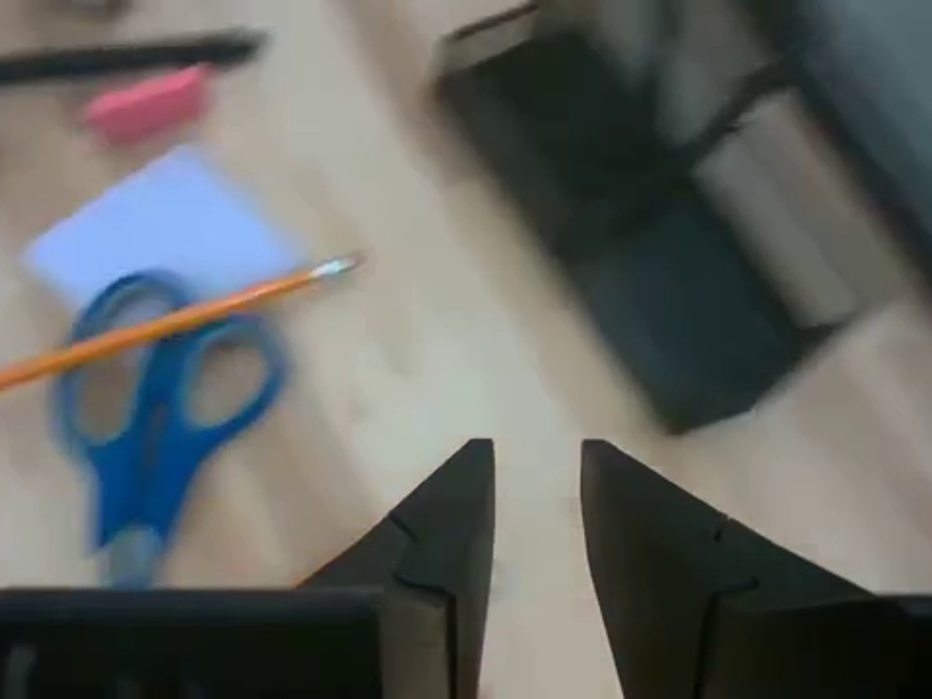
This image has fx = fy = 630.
Give the distance from the end effector fingertips to the blue-handled scissors. Measure in inches. Roughly is fine.
Answer:
7 in
To center the black pen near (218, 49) on the gripper's axis, what sideways and vertical motion is required in inches? Roughly is fine.
Answer:
5 in left, 3 in up
hmm, the pencil near (41, 366)... left of my hand or right?
Answer:
left
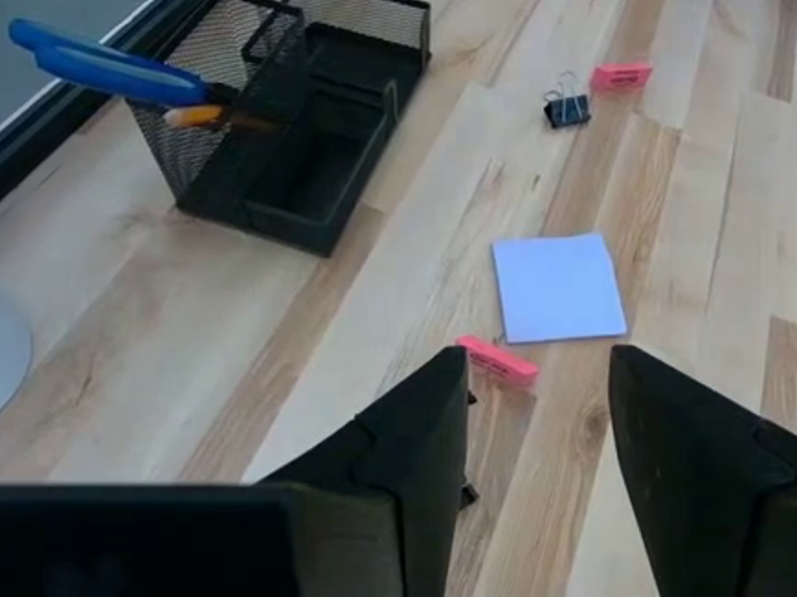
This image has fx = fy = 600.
Give the distance from the end effector fingertips to the black binder clip near (568, 107). Measure in inches. Roughly is fine.
Answer:
15 in
To center the blue-handled scissors on the gripper's axis, what sideways and vertical motion is required in inches? Roughly is fine.
Answer:
7 in left, 2 in up
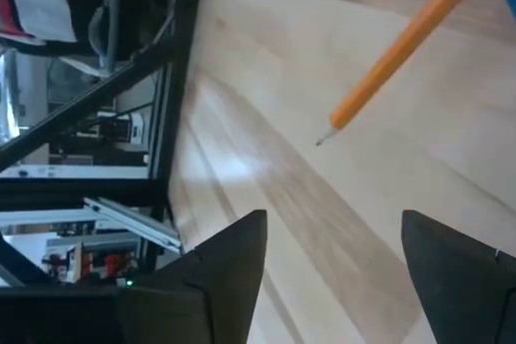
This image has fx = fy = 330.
Give the distance from the end effector fingertips to the orange wooden pencil. Measure in inches. Roughly is fine.
Answer:
3 in
